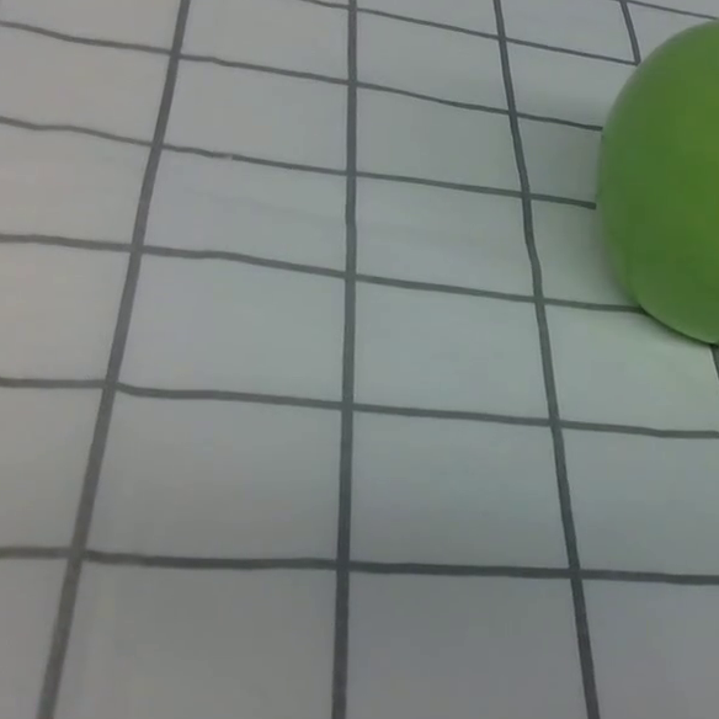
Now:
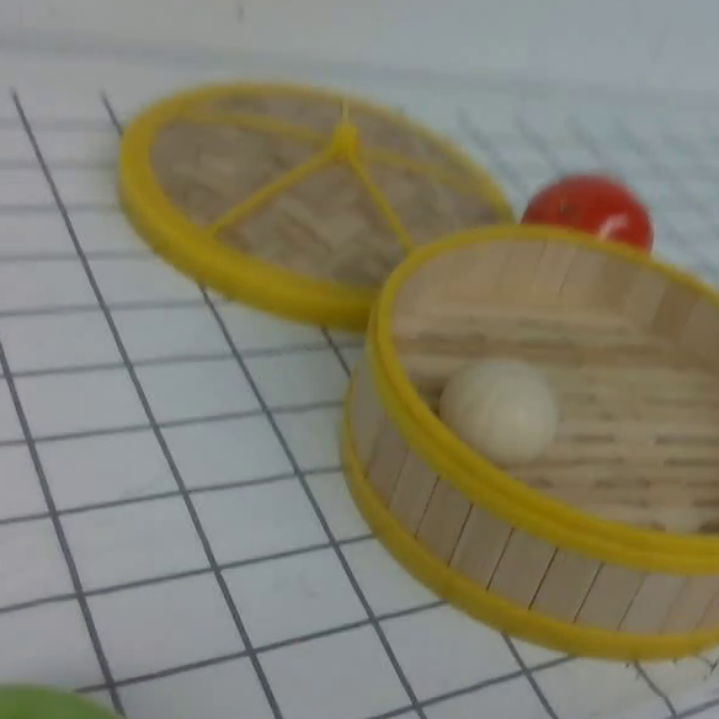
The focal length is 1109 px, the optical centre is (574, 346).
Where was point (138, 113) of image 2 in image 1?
out of view
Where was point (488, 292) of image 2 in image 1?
out of view
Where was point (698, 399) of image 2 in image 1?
out of view
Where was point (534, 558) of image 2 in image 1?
out of view
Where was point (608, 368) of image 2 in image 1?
out of view
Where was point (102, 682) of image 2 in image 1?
out of view
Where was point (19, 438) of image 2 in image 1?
out of view
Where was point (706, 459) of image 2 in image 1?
out of view
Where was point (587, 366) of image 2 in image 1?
out of view
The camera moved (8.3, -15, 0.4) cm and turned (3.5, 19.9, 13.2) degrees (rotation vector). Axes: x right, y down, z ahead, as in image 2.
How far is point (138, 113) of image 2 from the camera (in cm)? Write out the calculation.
Same point in image 1: out of view, so can't triangulate
Depth ≈ 63.9 cm
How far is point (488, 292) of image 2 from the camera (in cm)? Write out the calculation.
Same point in image 1: out of view, so can't triangulate
Depth ≈ 56.2 cm
